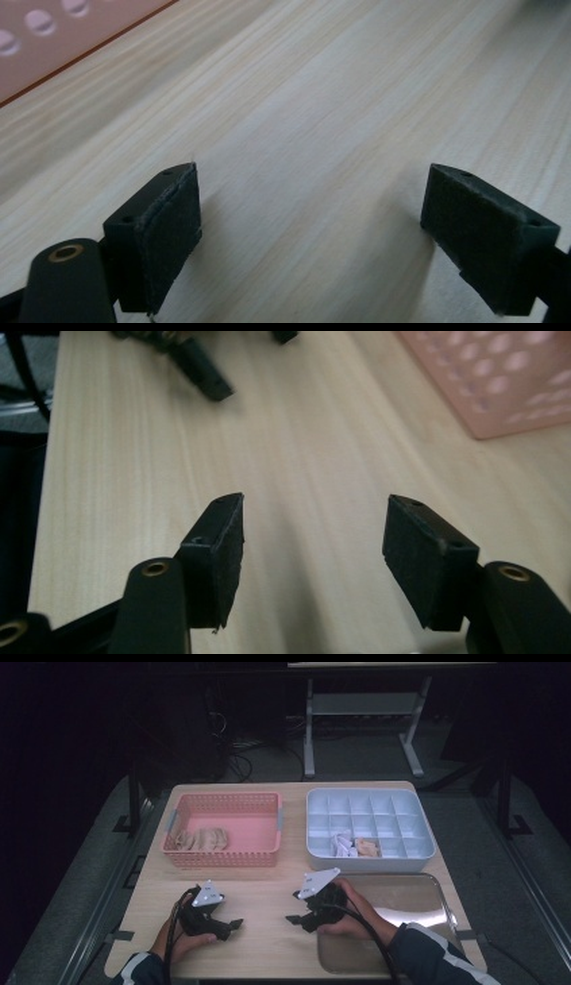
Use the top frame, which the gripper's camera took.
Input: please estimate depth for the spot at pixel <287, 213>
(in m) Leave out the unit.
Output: 0.106
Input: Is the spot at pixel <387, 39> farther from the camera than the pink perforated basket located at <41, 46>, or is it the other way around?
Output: spot at pixel <387, 39>
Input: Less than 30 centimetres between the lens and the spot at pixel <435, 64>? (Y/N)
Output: Y
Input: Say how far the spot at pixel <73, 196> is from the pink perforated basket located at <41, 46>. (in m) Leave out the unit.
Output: 0.065
